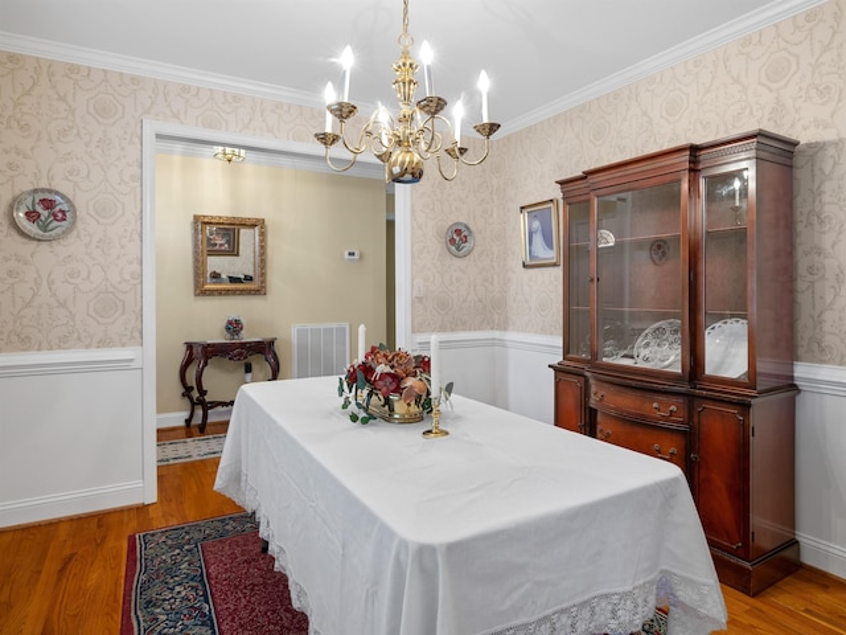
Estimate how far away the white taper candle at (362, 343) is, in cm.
222.5
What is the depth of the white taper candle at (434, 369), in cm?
167.6
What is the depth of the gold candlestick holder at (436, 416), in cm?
172.6
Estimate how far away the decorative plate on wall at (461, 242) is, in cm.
414.1
